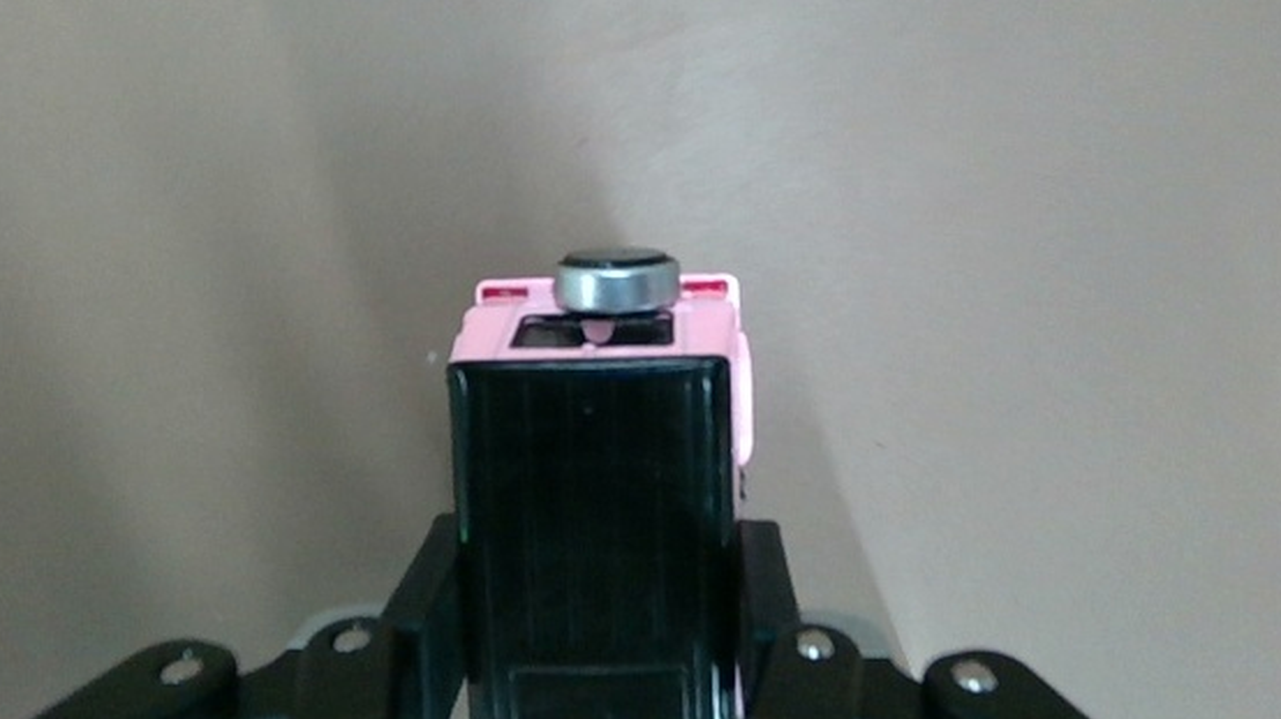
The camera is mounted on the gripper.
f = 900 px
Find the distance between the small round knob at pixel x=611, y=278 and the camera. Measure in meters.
0.152 m.
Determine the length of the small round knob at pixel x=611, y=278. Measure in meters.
0.021 m.
